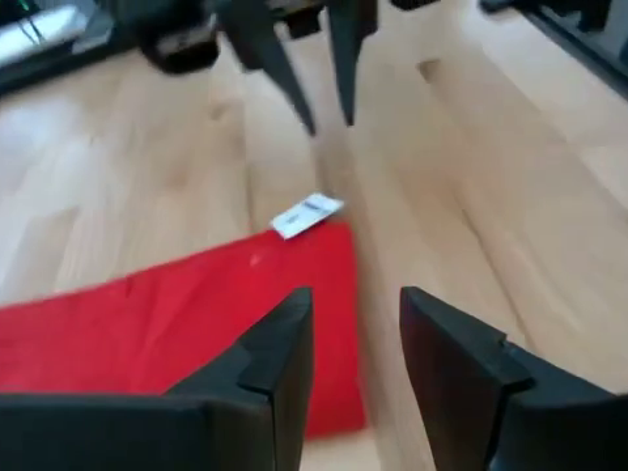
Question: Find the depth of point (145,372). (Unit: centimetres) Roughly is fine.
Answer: 21cm

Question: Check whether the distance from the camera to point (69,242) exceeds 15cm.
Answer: yes

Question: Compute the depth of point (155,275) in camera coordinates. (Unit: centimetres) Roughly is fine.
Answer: 26cm

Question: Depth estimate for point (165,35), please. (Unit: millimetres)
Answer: 236mm

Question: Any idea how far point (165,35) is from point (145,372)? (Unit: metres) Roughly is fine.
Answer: 0.18m

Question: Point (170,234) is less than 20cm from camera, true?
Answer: no

